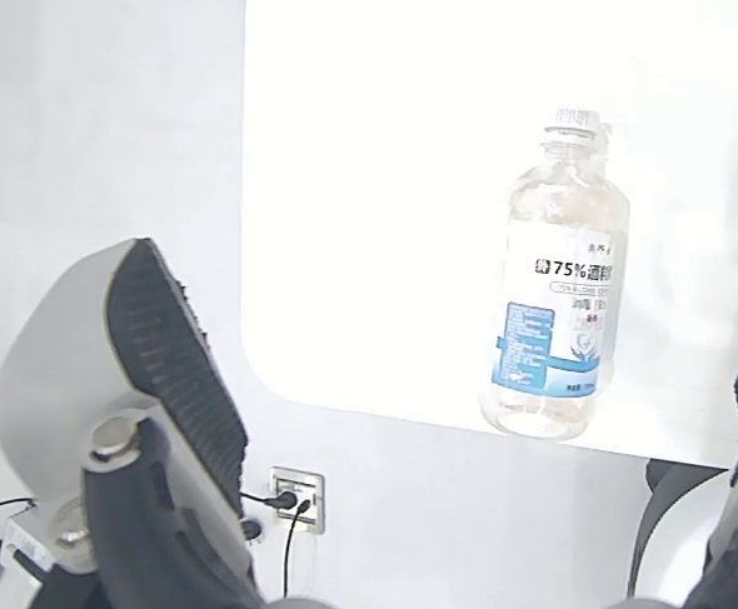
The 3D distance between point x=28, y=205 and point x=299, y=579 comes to 97 cm.
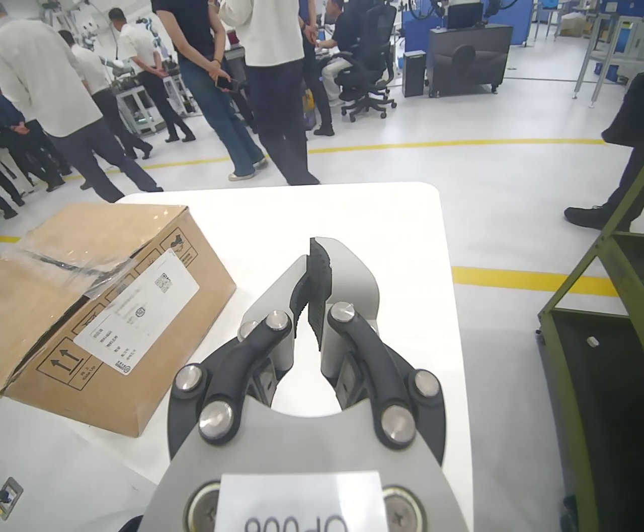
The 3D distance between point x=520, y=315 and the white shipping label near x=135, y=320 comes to 121 cm.
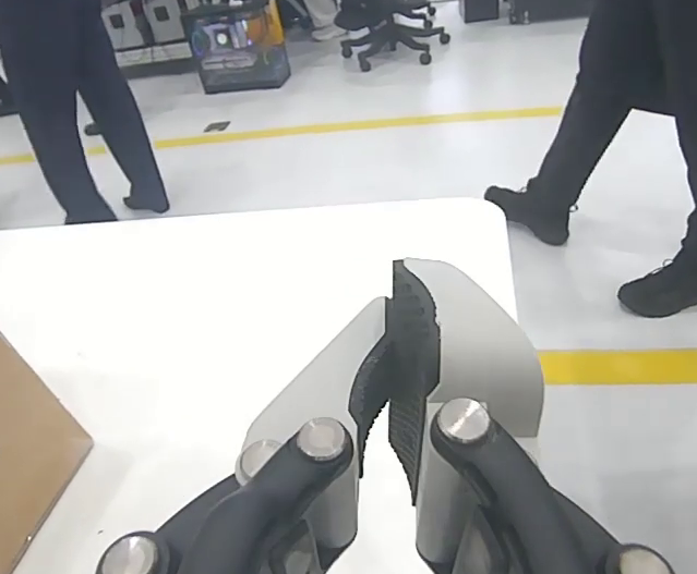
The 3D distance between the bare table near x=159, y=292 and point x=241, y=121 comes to 221 cm.
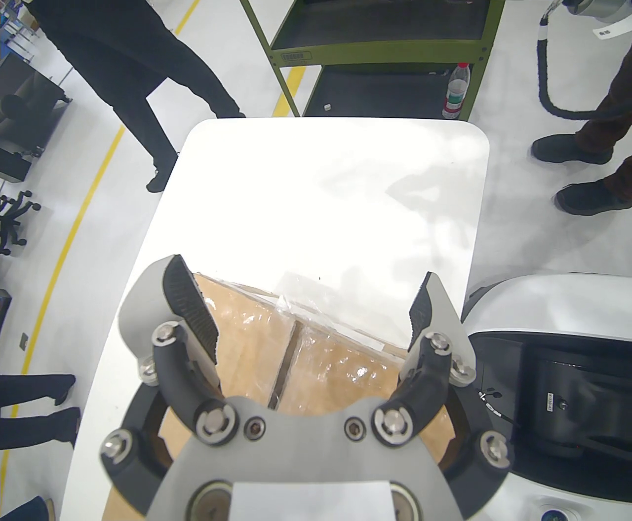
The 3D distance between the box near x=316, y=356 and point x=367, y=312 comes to 18 cm.
